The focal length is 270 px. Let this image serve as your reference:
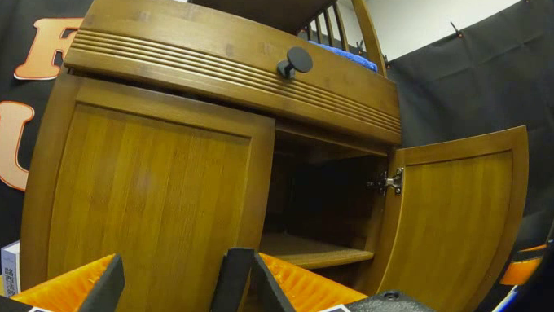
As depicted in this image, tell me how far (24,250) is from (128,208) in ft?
0.444

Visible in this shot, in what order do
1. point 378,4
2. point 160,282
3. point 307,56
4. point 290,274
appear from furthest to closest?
point 378,4, point 307,56, point 160,282, point 290,274

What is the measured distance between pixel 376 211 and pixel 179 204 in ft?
1.191

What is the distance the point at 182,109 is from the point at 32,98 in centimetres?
68.2

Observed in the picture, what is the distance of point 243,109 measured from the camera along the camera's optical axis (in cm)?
31.5

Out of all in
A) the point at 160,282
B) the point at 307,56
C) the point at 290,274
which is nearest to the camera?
the point at 290,274

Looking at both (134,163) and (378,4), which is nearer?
(134,163)

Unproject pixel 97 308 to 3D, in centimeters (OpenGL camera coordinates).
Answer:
(-7.1, -8.4, -7.9)

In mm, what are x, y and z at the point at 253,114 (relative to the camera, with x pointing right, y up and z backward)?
(-28, 58, -317)

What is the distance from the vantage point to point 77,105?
0.208 metres

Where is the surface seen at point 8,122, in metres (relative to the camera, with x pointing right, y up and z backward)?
(-0.798, 0.096, -0.469)

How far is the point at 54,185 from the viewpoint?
0.616ft

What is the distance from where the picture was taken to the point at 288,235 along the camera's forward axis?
0.623m

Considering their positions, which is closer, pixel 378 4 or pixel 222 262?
pixel 222 262

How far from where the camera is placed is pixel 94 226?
211mm

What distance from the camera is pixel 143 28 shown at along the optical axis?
0.828 feet

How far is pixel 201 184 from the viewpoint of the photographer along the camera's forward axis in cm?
27.7

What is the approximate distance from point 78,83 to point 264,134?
0.755ft

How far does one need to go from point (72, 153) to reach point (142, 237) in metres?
0.127

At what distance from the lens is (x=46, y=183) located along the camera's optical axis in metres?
0.182

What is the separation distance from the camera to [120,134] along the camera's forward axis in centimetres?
23.2

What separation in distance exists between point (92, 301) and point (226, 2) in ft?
3.013

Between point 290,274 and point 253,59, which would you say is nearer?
point 290,274
